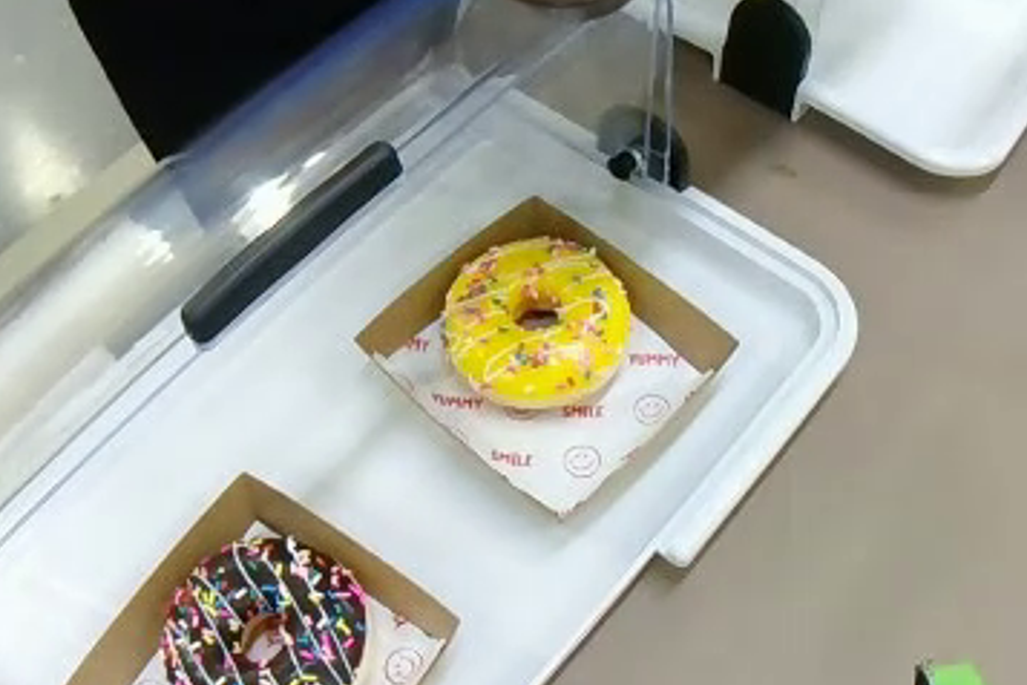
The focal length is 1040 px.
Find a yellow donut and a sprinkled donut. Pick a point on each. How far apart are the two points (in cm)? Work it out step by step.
Yellow donut: at (536, 312), depth: about 51.7 cm
Sprinkled donut: at (266, 620), depth: about 42.1 cm
Difference across the image: about 17.6 cm
Depth difference = 51.7 - 42.1 = 9.6 cm
Straight-line distance = sqrt(difference across the image^2 + depth difference^2) = sqrt(17.6^2 + 9.6^2) = 20.0 cm
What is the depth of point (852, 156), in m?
0.611
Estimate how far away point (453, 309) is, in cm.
51.1
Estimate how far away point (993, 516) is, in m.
0.495
